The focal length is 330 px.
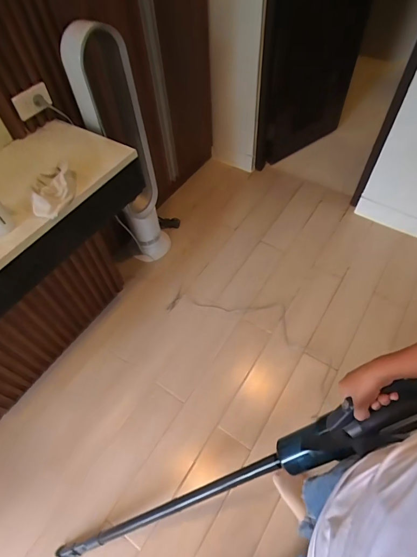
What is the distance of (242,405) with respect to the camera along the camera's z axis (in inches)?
54.60

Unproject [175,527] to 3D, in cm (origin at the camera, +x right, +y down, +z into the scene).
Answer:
(-10.6, 80.9, 107.3)

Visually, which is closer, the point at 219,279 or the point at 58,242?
the point at 58,242

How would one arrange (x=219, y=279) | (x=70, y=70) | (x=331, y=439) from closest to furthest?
1. (x=331, y=439)
2. (x=70, y=70)
3. (x=219, y=279)

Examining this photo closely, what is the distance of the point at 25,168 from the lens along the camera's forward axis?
3.558ft

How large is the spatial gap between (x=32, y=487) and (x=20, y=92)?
1.302 m

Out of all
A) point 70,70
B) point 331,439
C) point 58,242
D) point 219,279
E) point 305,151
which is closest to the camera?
point 331,439

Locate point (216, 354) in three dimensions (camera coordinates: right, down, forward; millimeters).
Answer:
(36, 329, 1425)

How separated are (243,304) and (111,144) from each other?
2.733 feet

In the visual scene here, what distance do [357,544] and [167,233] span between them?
5.276 ft

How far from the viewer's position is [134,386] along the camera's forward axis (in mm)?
1338

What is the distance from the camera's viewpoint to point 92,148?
104.5cm

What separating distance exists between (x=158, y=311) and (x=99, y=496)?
2.358 ft

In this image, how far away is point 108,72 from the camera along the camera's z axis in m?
1.114

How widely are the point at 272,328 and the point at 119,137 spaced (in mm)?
1030

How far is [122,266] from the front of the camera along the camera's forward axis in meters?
1.590

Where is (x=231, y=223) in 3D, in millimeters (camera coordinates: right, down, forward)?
(133, -313, 1870)

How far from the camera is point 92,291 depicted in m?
1.448

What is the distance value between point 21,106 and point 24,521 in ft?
4.381

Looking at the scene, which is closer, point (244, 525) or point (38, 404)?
point (244, 525)

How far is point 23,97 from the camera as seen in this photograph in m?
1.021

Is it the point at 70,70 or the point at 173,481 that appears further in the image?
the point at 173,481

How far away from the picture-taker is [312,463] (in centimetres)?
67.9
